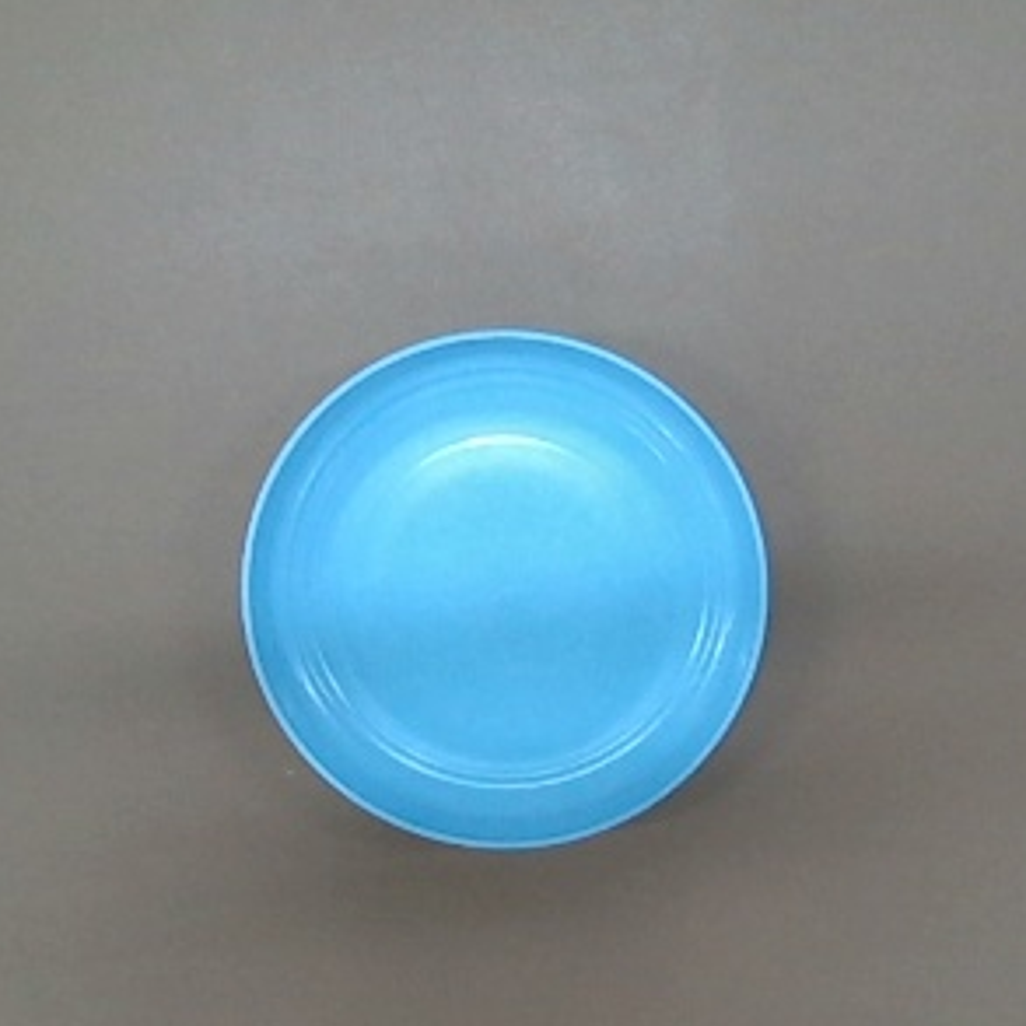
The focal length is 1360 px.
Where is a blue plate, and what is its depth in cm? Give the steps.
Pixel: (509, 569)
Opposite edges: (243, 590), (765, 590)
Size in pixels = 765 - 243 = 522 px
Actual size ~ 19.5 cm
Distance = focal length * actual size / size in pixels = 1360 * 19.5 / 522 = 50.8 cm
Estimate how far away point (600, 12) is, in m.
0.49
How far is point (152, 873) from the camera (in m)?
0.55
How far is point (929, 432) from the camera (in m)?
0.52
